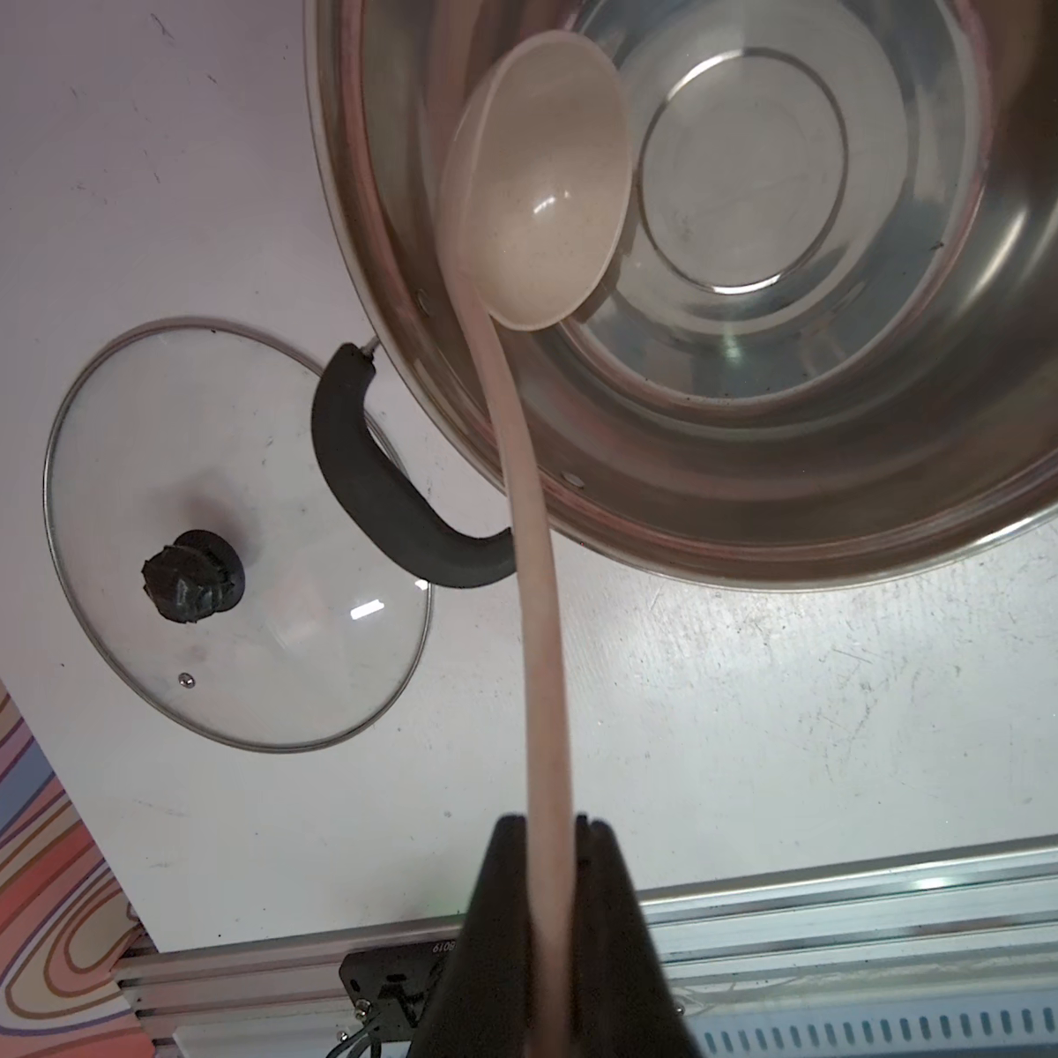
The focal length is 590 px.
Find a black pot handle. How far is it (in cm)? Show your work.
Position in the image: (382, 501)
Edges: (320, 377), (477, 586)
Size in the image = sqrt((477 - 320)**2 + (586 - 377)**2) = 261 px
True size ~ 7.9 cm
Depth = focal length * true size / size in the image = 590 * 7.9 / 261 = 17.9 cm
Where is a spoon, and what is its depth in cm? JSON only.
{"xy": [534, 192], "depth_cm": 22.2}
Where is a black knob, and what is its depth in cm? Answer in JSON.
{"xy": [194, 575], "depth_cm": 30.5}
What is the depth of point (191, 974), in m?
0.465
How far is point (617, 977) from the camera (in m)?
0.064
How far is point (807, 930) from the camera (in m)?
0.356
